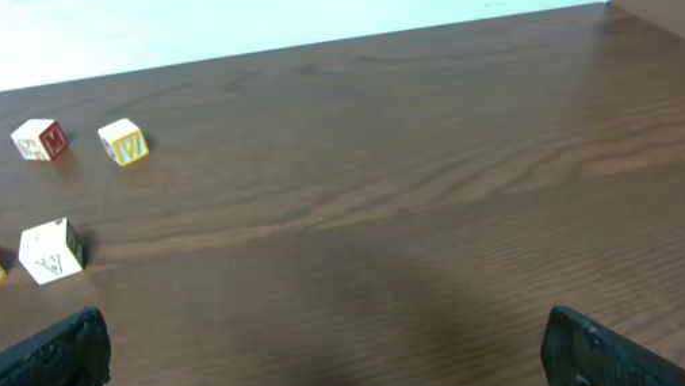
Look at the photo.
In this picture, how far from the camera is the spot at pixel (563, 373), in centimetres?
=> Close to 9.2 centimetres.
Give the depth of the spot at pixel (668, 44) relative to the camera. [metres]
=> Roughly 0.540 metres.
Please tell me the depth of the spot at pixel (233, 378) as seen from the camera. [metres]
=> Roughly 0.246 metres from the viewpoint.
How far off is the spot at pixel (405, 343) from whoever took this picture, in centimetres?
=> It's roughly 25.9 centimetres from the lens.
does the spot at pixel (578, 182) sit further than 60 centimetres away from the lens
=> nope
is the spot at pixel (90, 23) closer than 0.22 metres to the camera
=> nope
